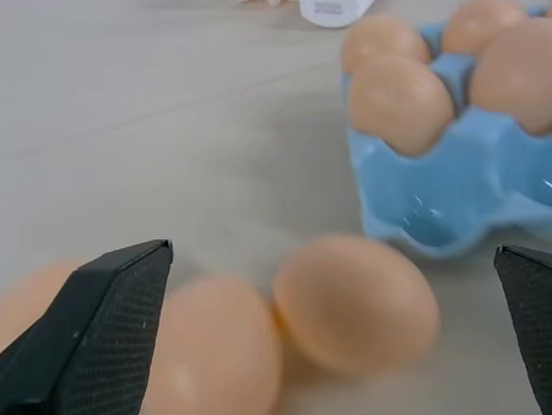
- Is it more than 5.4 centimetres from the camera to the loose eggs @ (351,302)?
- Yes.
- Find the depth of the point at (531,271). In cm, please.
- Approximately 8.6 centimetres.
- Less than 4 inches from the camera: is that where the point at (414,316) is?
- No.
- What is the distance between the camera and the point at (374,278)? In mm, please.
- Approximately 135 millimetres.
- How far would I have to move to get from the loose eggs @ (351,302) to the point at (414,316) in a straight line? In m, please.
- Approximately 0.018 metres.
